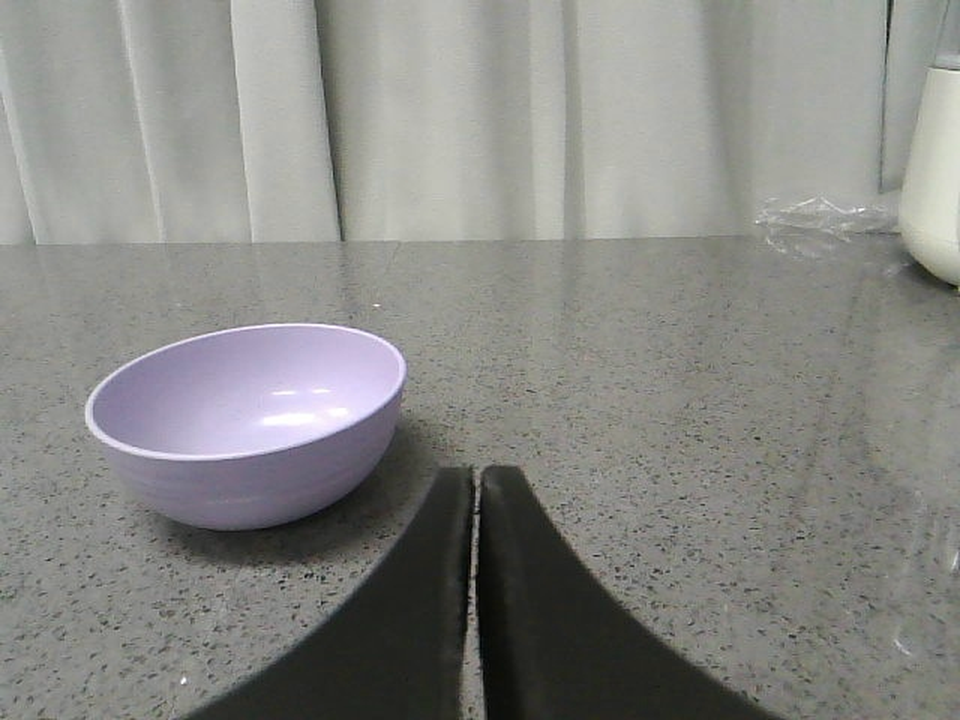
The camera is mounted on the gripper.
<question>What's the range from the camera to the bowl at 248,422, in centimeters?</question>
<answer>37.3 cm</answer>
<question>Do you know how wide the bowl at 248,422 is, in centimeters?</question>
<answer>11.3 cm</answer>
